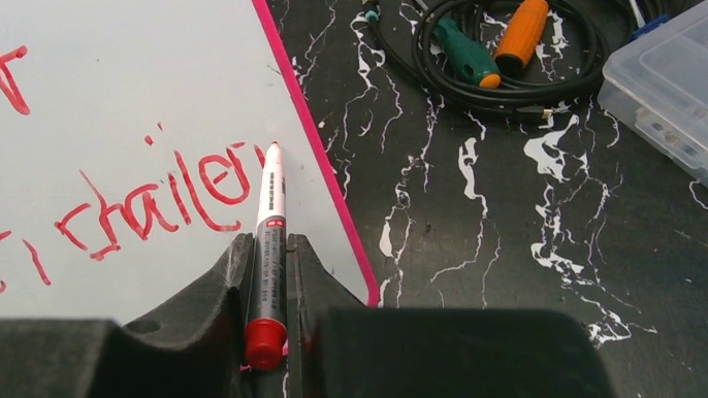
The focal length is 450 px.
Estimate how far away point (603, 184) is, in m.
0.297
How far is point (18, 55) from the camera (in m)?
0.210
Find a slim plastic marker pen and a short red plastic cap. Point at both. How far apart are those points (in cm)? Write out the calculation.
Slim plastic marker pen: at (266, 304), depth: about 11.3 cm
Short red plastic cap: at (264, 331), depth: about 10.4 cm
Difference in the image plane: about 0.4 cm
Depth difference = 11.3 - 10.4 = 0.9 cm
Straight-line distance = sqrt(difference in the image plane^2 + depth difference^2) = sqrt(0.4^2 + 0.9^2) = 1.0 cm
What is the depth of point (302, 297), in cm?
8.9
